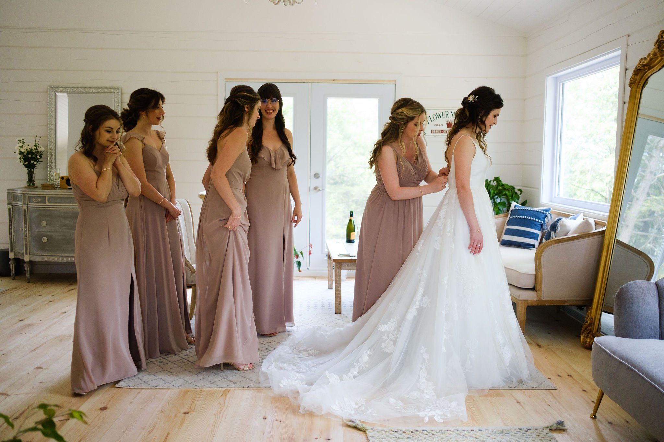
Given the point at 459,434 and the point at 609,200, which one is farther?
the point at 609,200

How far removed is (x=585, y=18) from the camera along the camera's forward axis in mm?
4367

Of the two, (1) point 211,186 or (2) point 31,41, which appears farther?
(2) point 31,41

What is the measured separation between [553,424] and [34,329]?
3.58m

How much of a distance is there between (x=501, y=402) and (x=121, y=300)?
83.1 inches

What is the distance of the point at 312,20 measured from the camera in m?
5.55

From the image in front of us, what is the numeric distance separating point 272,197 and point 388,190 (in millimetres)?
901

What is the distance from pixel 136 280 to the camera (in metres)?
3.14

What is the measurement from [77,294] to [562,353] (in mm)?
3034

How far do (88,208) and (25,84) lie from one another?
147 inches

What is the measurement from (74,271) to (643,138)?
5.36m

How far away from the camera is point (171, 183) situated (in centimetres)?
352

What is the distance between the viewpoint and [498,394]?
9.16 feet

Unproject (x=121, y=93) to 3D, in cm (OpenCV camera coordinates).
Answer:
(-227, -138, 557)

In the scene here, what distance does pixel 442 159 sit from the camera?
19.0 feet

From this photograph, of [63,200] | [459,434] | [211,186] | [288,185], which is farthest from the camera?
[63,200]

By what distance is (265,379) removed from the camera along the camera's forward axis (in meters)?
2.92

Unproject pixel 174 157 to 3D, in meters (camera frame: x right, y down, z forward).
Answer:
(-1.73, -0.70, 5.66)

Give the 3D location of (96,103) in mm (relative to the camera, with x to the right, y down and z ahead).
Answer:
(-2551, -1278, 5598)

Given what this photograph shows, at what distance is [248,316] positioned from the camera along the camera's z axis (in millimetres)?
3102

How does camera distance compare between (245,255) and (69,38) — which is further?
(69,38)

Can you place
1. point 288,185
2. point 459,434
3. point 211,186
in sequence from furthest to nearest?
point 288,185 → point 211,186 → point 459,434

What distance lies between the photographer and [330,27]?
18.2ft
